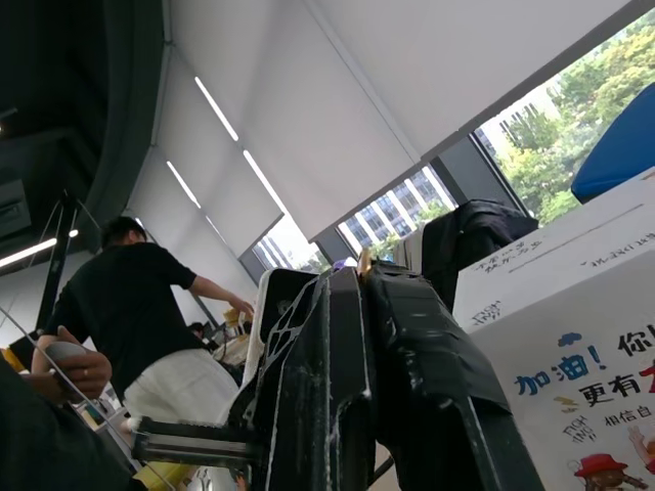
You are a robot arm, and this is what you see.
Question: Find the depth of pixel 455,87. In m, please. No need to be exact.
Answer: Approx. 1.15 m

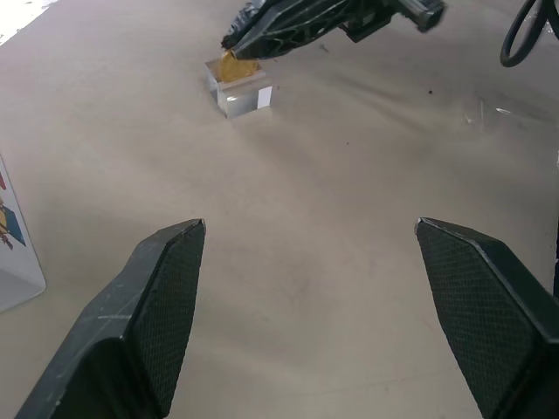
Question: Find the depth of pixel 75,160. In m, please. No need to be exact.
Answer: Approx. 0.18 m

